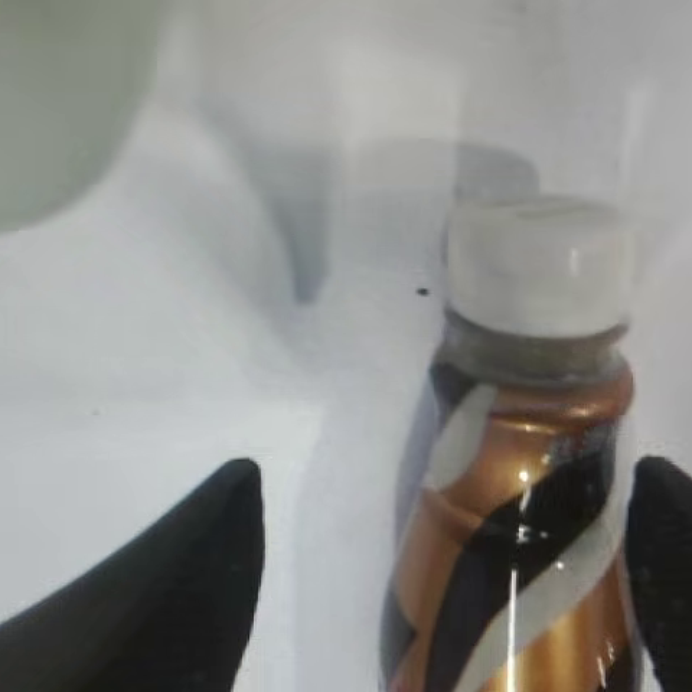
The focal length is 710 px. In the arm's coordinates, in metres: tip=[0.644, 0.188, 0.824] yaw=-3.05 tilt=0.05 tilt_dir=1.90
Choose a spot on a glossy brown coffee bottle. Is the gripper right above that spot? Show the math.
Glossy brown coffee bottle: at (509, 599)
Where the gripper would land: (447, 474)
Offset right in the image ≈ 0.011 m
Offset up in the image ≈ -0.019 m
Image right, in the arm's axes = (cos(yaw), sin(yaw)) = (cos(-3.05), sin(-3.05)) = (-0.996, -0.091)
Image up, in the arm's axes = (-sin(yaw), cos(yaw)) = (0.091, -0.996)
Move = offset right · image right + offset up · image up = 0.011 · (-0.996, -0.091) + (-0.019) · (0.091, -0.996) = (-0.013, 0.018) m
New position = tip + move = (0.644, 0.188) + (-0.013, 0.018) = (0.631, 0.206) m
Length of the move = √((-0.013)² + 0.018²) = 0.022 m
Lined up (within 0.02 m)? 0.022 ≥ 0.02, so no
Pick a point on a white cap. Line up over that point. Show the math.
White cap: at (541, 265)
Where the gripper would land: (447, 474)
Offset right in the image ≈ 0.014 m
Offset up in the image ≈ 0.041 m
Image right, in the arm's axes = (cos(yaw), sin(yaw)) = (cos(-3.05), sin(-3.05)) = (-0.996, -0.091)
Image up, in the arm's axes = (-sin(yaw), cos(yaw)) = (0.091, -0.996)
Move = offset right · image right + offset up · image up = 0.014 · (-0.996, -0.091) + 0.041 · (0.091, -0.996) = (-0.010, -0.042) m
New position = tip + move = (0.644, 0.188) + (-0.010, -0.042) = (0.634, 0.146) m
Length of the move = √((-0.010)² + (-0.042)²) = 0.043 m
Lined up before moving (within 0.02 m)? 0.043 ≥ 0.02, so no
